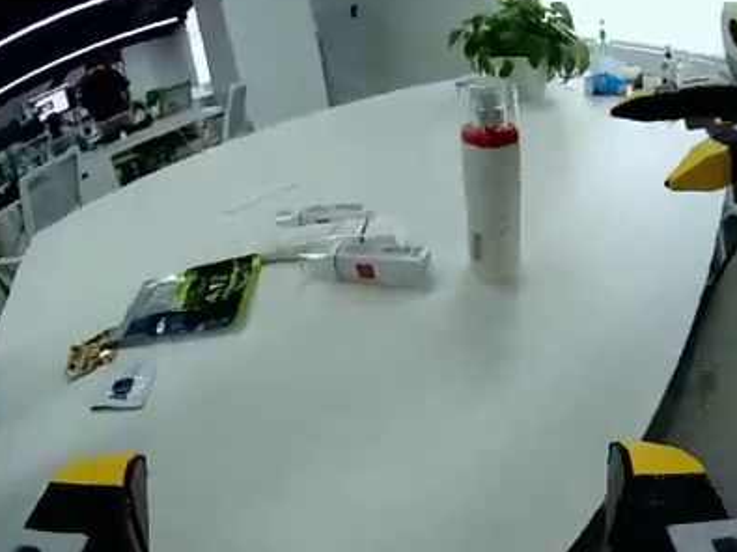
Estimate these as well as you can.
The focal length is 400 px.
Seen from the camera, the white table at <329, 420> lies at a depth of 24.2 cm.
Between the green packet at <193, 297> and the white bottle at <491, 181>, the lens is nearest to the white bottle.
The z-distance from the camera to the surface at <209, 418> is 25.4 cm.
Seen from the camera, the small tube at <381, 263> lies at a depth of 34.3 cm.
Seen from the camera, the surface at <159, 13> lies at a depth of 415.2 cm.
